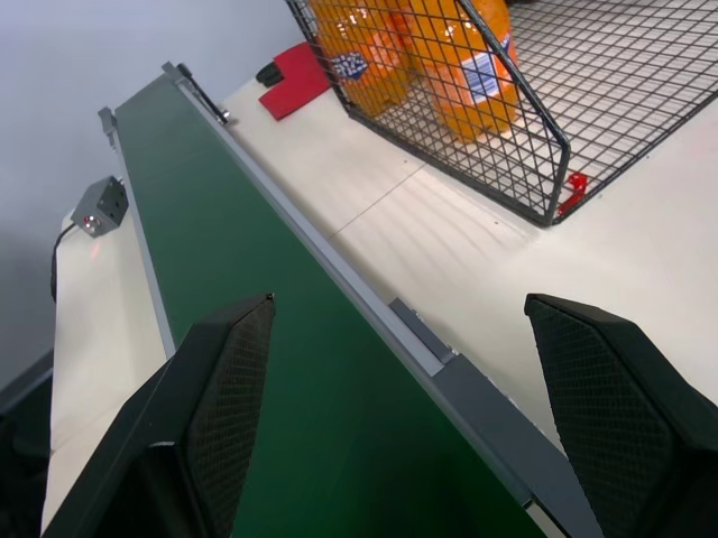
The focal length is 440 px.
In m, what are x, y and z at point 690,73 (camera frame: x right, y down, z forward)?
(0.214, -0.128, 0.283)

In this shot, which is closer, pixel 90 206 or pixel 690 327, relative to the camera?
pixel 690 327

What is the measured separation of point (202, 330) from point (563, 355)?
0.228ft

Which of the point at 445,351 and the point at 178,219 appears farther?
the point at 178,219

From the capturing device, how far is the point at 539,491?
11.3cm

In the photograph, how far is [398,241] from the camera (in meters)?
0.306

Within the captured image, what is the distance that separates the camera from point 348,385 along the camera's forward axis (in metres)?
0.162

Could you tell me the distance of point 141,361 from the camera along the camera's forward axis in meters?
0.353

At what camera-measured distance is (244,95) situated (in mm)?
578

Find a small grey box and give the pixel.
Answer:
(101, 204)

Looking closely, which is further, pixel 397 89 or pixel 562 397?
pixel 397 89

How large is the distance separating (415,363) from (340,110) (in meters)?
0.352

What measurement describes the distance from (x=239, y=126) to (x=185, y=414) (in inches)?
20.45

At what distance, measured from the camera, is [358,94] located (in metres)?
0.393

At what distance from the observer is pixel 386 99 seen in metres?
0.390

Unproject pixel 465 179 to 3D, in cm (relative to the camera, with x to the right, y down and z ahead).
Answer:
(7.4, -6.3, 30.9)

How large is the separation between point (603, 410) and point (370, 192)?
0.292 meters

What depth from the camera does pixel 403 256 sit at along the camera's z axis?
29.6 centimetres
